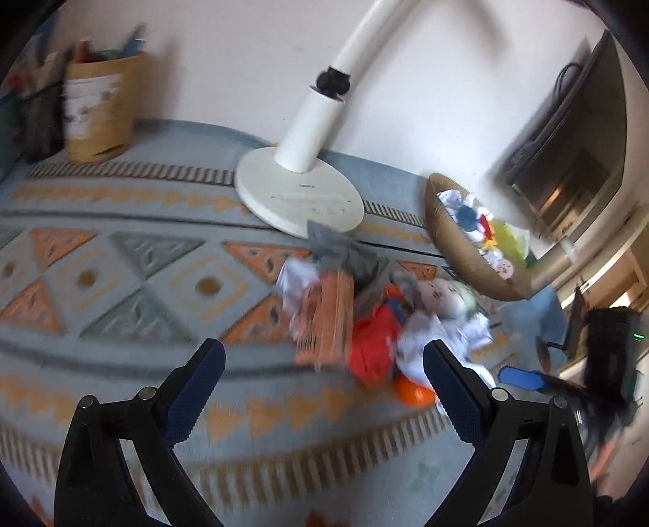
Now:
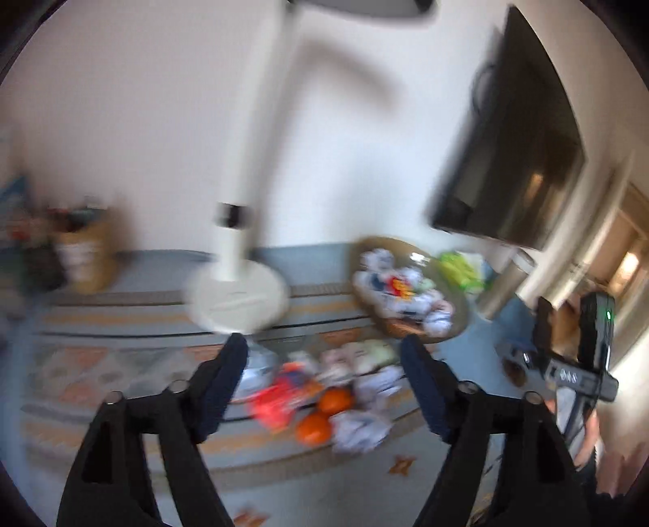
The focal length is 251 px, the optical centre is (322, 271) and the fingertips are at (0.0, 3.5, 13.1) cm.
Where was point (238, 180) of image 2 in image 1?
[361, 44]
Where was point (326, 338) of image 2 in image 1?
[405, 267]
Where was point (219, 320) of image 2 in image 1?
[281, 213]
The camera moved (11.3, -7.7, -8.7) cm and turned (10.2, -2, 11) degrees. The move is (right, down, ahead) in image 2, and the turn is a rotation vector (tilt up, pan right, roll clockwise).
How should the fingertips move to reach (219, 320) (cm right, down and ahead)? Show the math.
In image 1: (281, 213)
Lens distortion: too large to triangulate
Estimated depth ≈ 32.9 cm
Right of the camera ≈ -14.6 cm
Down from the camera ≈ 6.9 cm
Offset = (right, down, depth) - fingertips = (-14.6, 6.9, 32.9) - (0.0, 3.5, 13.1) = (-14.6, 3.4, 19.8) cm
Would closing now pinch that exact spot? no
